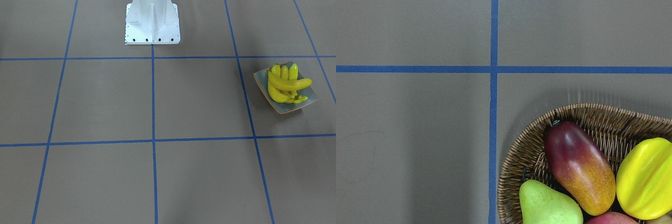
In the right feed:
In the real world, how long is the mango near (580, 168) in cm?
11.6 cm.
depth from camera for the yellow star fruit near (652, 177)
Use cm.
31.6 cm.
Could you estimate how far the green pear near (545, 206) is from the camera in cm?
31.7 cm.
What's the distance from my viewpoint to the basket near (594, 112) in cm?
35.1 cm.
width of the mango near (580, 168) in cm?
6.2 cm.
depth from camera for the mango near (580, 168)
Use cm.
31.6 cm.
